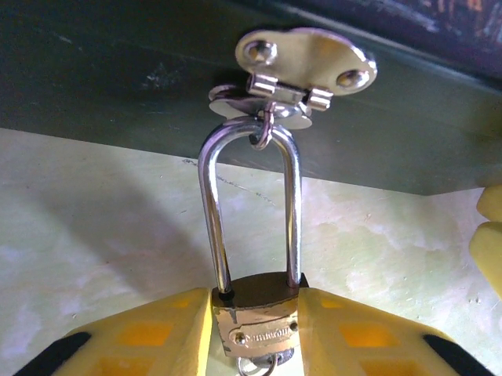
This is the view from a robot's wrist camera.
- the hasp near column 306, row 63 relative to the jaws, all three axes please
a) right by 0.9 cm, then up by 6.5 cm, then back by 1.0 cm
b) right by 0.9 cm, then down by 6.5 cm, then back by 1.0 cm
- a
- Report the horizontal and vertical correction that brings the gripper in line with the silver shackle near column 213, row 211.
a) left by 1.1 cm, then down by 2.5 cm
b) left by 1.1 cm, then up by 2.5 cm
- b
- What's the depth of the silver shackle near column 213, row 211 in this frame?
a) 5.6 cm
b) 3.7 cm
c) 12.8 cm
d) 8.5 cm
- d
